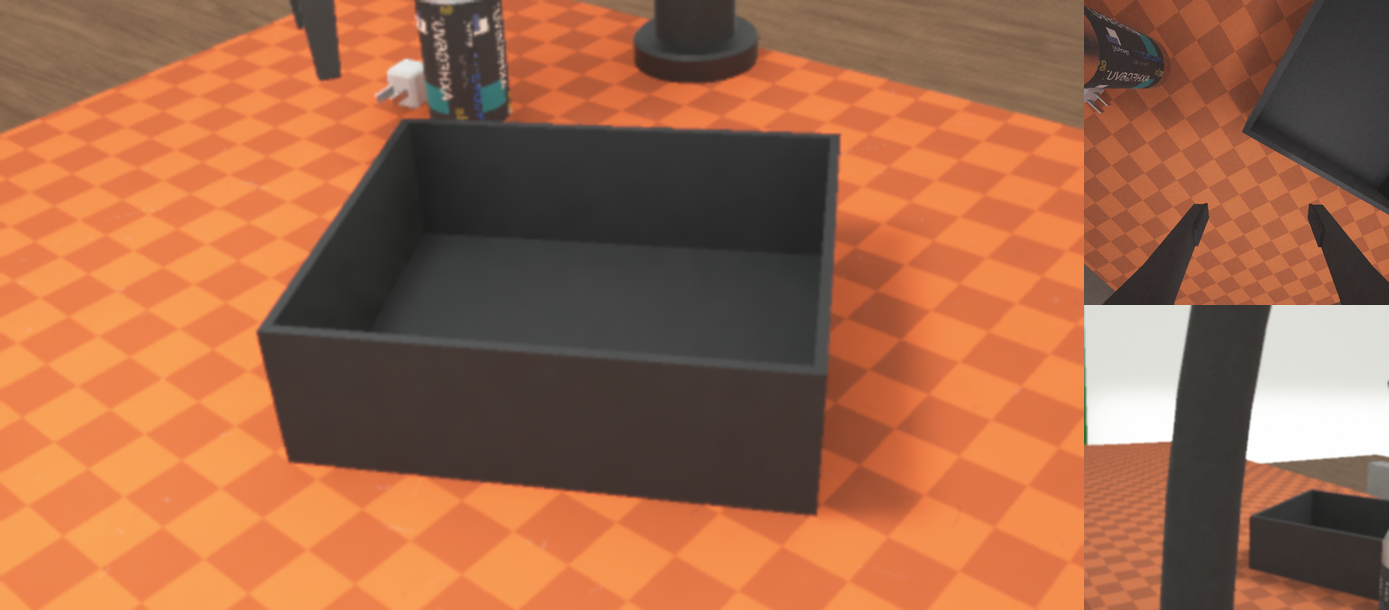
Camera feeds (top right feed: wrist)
Q1. how far ahead of the gripper tips is the bottle along its axis
(A) 15 millimetres (B) 31 millimetres
A1. B

Q2. Is 400 millimetres more than the distance from the fingertips to the bin?
(A) Yes (B) No
A2. A

Q3. Tool tip moves 50 millimetres along its heading. Still short of the plug afterwards?
(A) No (B) Yes
A3. B

Q4. Tell me whether the bottle is left or right of the end effector.
(A) right (B) left
A4. B

